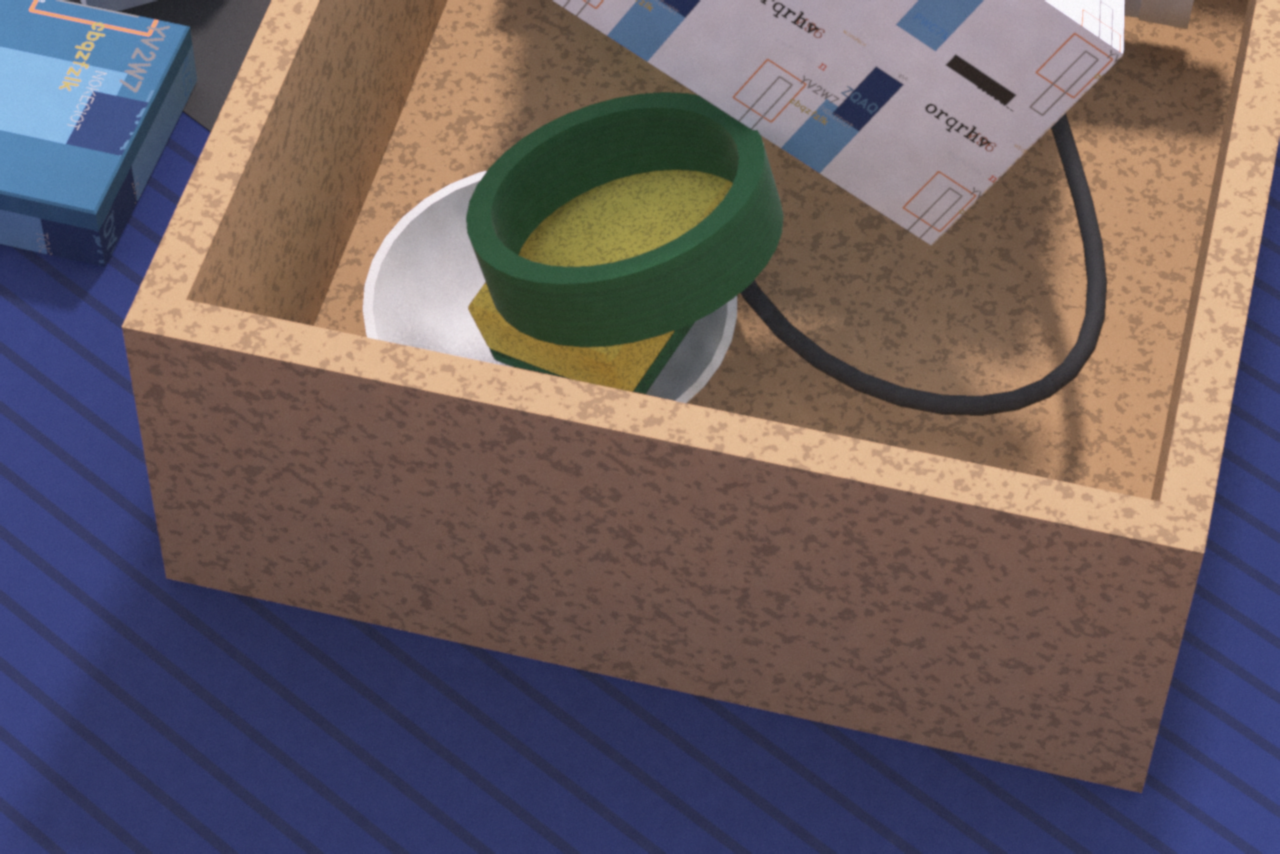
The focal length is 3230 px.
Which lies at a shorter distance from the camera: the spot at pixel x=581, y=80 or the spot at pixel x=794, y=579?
the spot at pixel x=794, y=579
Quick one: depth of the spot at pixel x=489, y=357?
roughly 1031mm
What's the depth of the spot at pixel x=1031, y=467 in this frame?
roughly 1012mm
